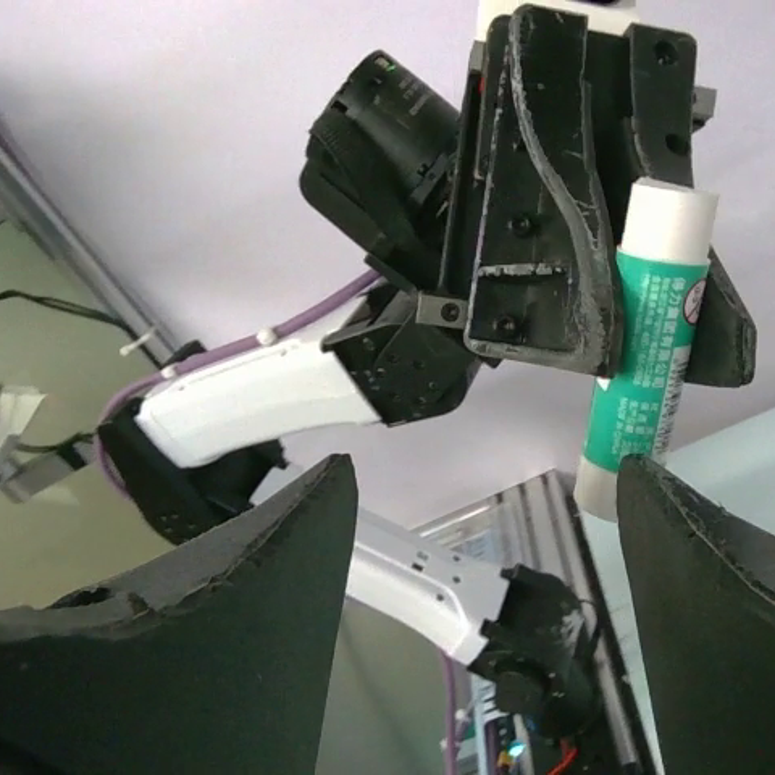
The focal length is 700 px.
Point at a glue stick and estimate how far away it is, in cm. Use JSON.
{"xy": [669, 226], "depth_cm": 13.2}
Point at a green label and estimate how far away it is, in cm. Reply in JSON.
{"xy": [635, 399], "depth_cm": 13.7}
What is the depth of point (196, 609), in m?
0.069
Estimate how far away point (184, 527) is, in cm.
46.3
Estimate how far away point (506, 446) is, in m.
0.813
